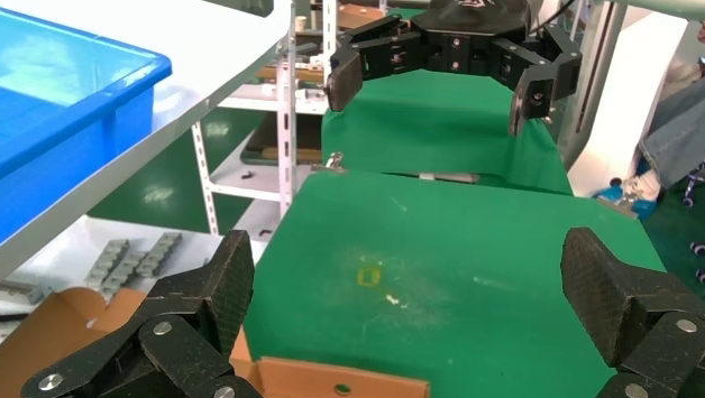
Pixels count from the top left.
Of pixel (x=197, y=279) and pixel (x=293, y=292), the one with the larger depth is pixel (x=293, y=292).
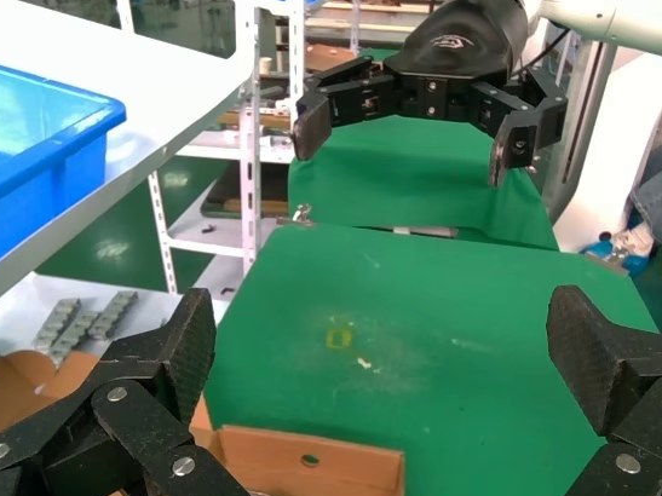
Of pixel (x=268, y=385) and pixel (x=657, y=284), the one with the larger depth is pixel (x=657, y=284).
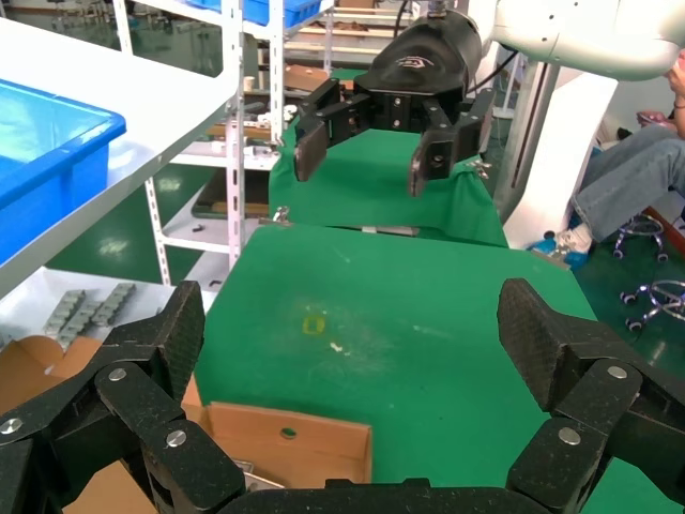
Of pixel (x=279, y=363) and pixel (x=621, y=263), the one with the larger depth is pixel (x=621, y=263).
